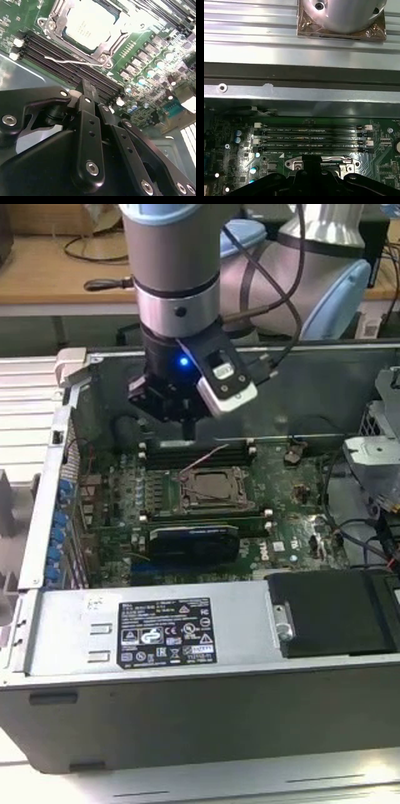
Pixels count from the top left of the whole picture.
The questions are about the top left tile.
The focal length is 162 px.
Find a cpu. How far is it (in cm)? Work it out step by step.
Location: (88, 23)
Edge pixels: (70, 10), (107, 37)
Span in pixels = sqrt((107 - 70)^2 + (37 - 10)^2) = 46 px
True span: about 4.8 cm
Depth = focal length * true span / span in pixels = 162 * 4.8 / 46 = 16.9 cm
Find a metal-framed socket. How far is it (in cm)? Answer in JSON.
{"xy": [50, 25], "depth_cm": 18.0}
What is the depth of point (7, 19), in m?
0.189
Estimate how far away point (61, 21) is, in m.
0.174
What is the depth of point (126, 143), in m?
0.091
